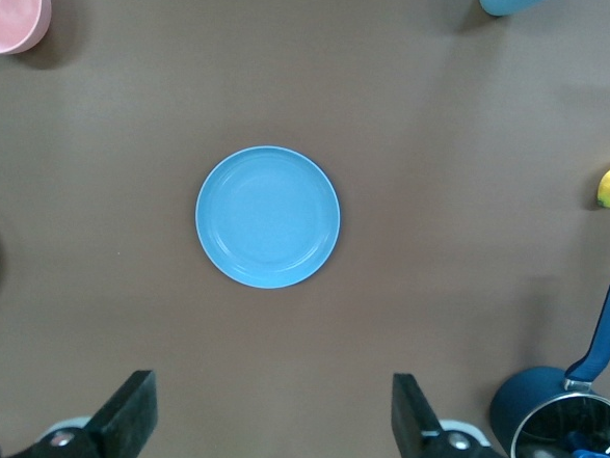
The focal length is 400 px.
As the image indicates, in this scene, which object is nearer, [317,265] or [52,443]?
[52,443]

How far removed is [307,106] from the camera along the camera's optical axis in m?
0.546

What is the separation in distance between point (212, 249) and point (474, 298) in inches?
15.40

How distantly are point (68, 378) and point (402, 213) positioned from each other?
0.577 metres

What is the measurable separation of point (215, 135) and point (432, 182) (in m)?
0.308

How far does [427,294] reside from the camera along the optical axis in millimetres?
594

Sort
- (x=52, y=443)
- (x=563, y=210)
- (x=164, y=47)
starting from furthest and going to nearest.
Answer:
(x=563, y=210) > (x=164, y=47) > (x=52, y=443)

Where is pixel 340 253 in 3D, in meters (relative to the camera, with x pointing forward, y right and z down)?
(0.584, 0.051, 0.036)

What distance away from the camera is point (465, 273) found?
588 millimetres

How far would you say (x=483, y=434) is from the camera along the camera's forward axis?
0.638 m

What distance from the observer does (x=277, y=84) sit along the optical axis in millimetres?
541

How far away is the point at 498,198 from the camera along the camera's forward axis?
567mm

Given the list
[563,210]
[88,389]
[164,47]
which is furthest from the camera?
[88,389]

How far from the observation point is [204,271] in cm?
59.1

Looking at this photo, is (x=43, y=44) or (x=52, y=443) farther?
(x=43, y=44)

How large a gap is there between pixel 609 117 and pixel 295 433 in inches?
25.71

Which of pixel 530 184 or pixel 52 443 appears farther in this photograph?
pixel 530 184

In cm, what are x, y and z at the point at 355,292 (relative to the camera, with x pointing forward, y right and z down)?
(59.4, 7.5, 9.4)

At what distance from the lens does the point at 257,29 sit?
529 millimetres

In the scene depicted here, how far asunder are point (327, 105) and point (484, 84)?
21.2 cm

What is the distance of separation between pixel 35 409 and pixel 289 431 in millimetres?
410

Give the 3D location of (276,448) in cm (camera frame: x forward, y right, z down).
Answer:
(64.5, -4.6, 35.8)

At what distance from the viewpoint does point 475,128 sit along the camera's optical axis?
54.9 cm
